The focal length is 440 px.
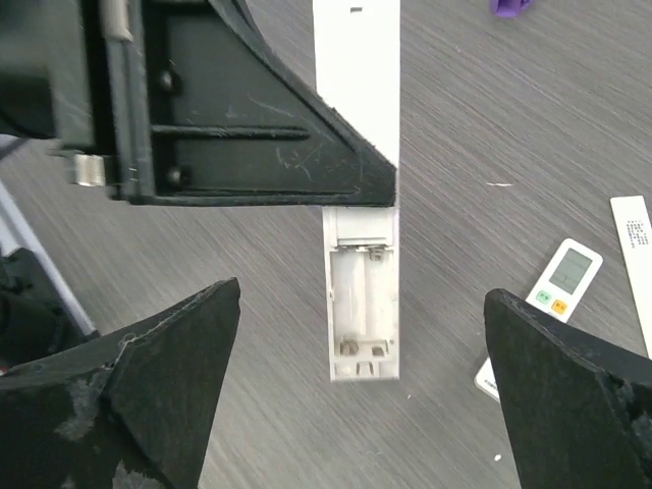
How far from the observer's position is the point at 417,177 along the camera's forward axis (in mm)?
431

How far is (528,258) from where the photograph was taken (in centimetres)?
37.9

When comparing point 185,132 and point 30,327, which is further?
point 30,327

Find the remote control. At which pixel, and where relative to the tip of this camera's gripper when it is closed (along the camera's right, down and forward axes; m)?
(357, 61), offset (-0.001, -0.080, 0.002)

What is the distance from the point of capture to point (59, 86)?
13.6 cm

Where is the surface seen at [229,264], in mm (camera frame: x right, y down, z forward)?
(-91, 19, 435)

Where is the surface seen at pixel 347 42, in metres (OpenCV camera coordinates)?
(0.008, -0.069, 0.150)

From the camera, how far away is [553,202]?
1.292 feet

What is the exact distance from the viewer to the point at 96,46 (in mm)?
138

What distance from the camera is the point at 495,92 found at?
452mm

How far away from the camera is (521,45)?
0.47 meters

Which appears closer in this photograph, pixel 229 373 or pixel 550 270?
pixel 550 270

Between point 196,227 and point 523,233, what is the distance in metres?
0.32

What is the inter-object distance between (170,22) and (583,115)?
1.383 ft

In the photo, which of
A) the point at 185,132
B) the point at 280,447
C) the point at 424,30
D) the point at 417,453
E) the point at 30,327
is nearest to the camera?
the point at 185,132

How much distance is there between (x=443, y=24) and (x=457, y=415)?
42.5cm

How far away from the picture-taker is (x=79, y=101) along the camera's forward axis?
0.448 ft

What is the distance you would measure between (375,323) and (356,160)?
6.9 cm
